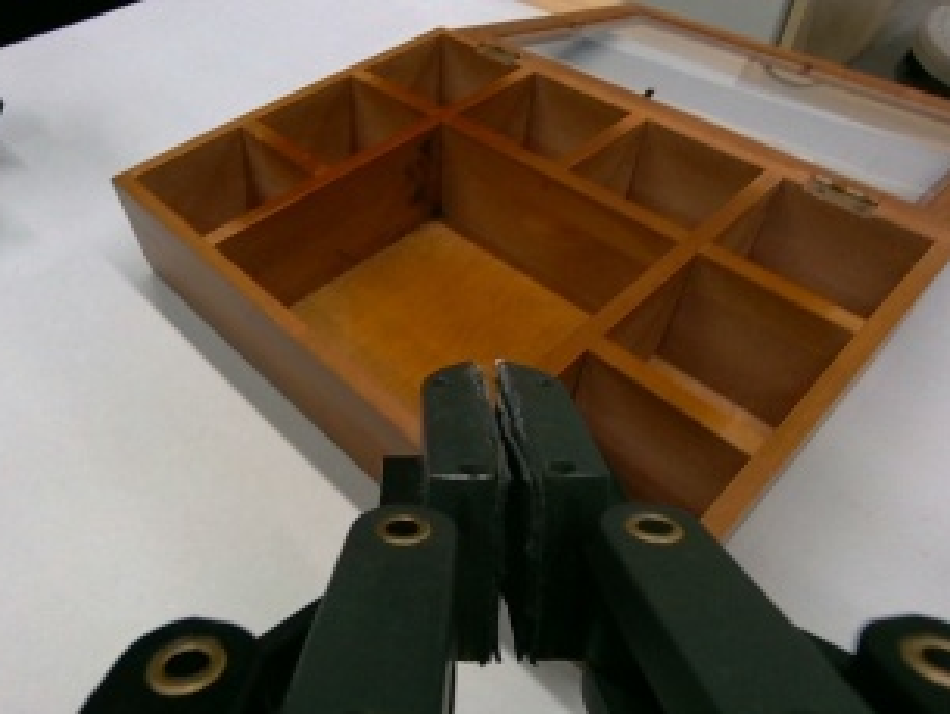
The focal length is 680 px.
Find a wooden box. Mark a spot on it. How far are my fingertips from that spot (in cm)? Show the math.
Where the fingertips would meet: at (479, 413), depth ≈ 11.2 cm
Wooden box: at (475, 207), depth ≈ 31.2 cm
Ahead = object depth − fingertip depth = 31.2 − 11.2 = 20.0 cm
Right of the fingertips ≈ 1.4 cm
Down from the fingertips ≈ -8.3 cm
Distance = √(ahead² + right² + down²) = √(20.0² + 1.4² + (-8.3)²) = 21.7 cm
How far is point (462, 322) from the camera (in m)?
0.285
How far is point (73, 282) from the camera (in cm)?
31.5
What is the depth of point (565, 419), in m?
0.088
